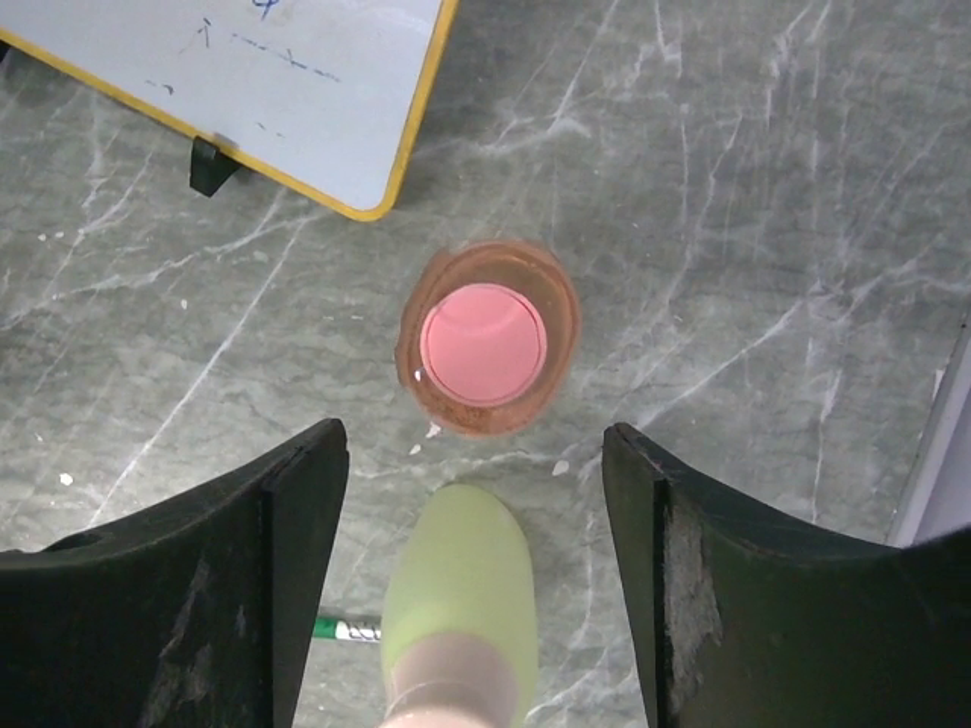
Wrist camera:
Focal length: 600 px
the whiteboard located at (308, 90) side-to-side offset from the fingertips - 9 cm left
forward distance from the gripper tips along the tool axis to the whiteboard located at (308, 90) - 20 cm
